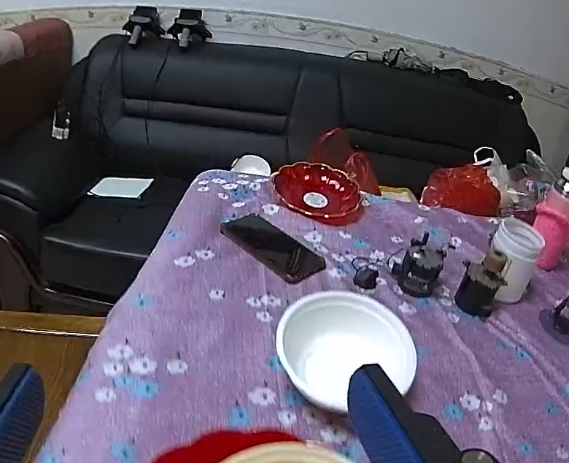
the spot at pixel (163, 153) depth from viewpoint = 1.6 m
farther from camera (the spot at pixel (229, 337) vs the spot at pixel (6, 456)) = the spot at pixel (229, 337)
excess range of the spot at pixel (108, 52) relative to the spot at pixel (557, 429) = 1.1 m
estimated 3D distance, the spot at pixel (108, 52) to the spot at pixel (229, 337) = 1.4 m
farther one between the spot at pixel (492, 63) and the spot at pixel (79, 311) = the spot at pixel (492, 63)
